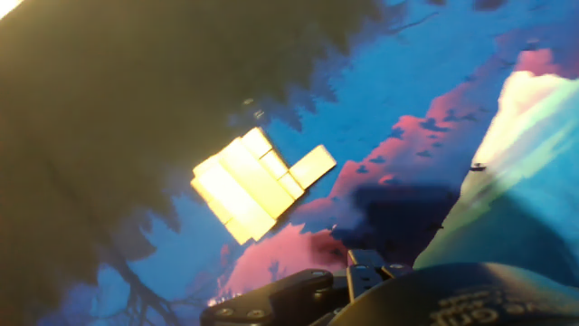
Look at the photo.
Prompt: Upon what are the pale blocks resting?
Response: The pale blocks are resting on a colourful printed surface.

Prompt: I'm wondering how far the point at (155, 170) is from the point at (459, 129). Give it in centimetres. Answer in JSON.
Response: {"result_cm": 32.9}

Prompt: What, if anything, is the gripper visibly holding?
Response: Nothing visible

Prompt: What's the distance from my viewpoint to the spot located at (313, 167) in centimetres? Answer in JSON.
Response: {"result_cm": 40.2}

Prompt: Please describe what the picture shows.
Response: The picture shows a cluster of pale yellow blocks on a colourful surface printed with a landscape scene, with part of a dark gripper at the bottom edge.

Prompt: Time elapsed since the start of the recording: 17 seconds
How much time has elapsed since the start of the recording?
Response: 17 seconds

